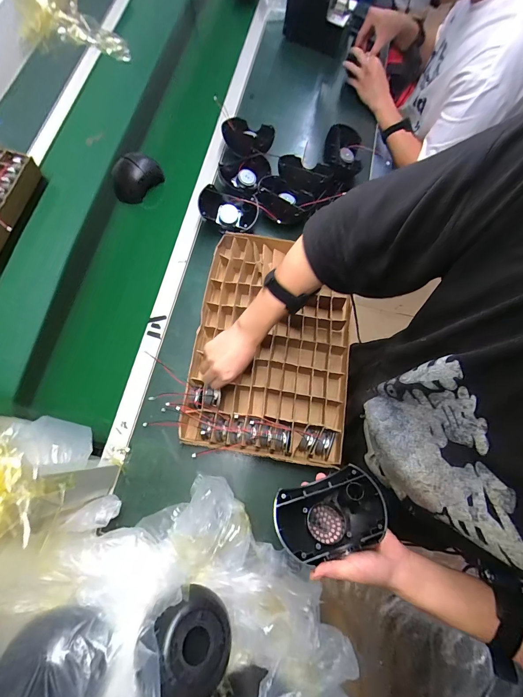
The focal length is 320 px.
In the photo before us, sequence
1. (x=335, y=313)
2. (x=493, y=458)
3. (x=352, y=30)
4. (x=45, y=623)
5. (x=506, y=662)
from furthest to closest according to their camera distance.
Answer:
(x=352, y=30)
(x=335, y=313)
(x=45, y=623)
(x=506, y=662)
(x=493, y=458)

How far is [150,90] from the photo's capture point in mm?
928

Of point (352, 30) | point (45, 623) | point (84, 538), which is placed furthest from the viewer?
point (352, 30)

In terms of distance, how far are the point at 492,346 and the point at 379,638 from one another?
1.33 m

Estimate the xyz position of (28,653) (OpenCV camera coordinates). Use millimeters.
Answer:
(-287, 375, 390)

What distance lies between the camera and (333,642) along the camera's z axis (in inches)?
19.73

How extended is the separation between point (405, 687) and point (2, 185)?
1.84 meters

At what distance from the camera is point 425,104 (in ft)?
2.81

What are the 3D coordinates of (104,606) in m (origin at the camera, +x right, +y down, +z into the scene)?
(-0.222, 0.365, 0.447)

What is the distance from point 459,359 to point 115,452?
59.5 cm

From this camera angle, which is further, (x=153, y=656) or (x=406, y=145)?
(x=406, y=145)

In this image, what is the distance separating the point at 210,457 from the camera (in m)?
0.61

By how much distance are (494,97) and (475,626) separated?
96.2 centimetres

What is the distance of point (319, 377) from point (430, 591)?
38.0cm

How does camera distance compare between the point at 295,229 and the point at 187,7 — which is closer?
the point at 295,229

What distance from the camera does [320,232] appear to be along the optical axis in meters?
0.40

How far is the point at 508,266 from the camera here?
0.757 ft

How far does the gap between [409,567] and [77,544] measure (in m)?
0.50

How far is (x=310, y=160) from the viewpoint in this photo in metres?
0.85

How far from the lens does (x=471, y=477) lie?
293 millimetres

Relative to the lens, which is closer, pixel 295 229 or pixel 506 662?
pixel 506 662

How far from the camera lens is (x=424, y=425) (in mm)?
341

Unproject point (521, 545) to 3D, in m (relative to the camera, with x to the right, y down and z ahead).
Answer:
(0.204, 0.155, 0.249)
